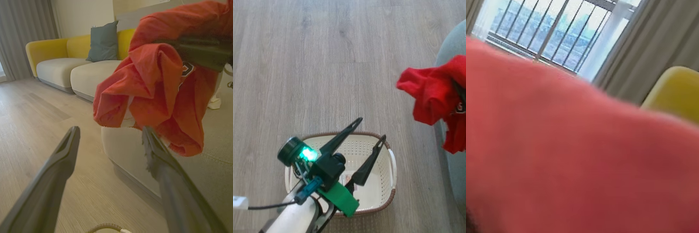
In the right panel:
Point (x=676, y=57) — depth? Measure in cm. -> 372.6 cm
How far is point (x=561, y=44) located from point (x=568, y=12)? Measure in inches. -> 11.9 in
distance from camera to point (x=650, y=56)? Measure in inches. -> 146.4 in
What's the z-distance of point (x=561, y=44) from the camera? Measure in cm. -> 380.3 cm
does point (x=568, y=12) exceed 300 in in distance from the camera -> nope
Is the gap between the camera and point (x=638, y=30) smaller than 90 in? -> nope
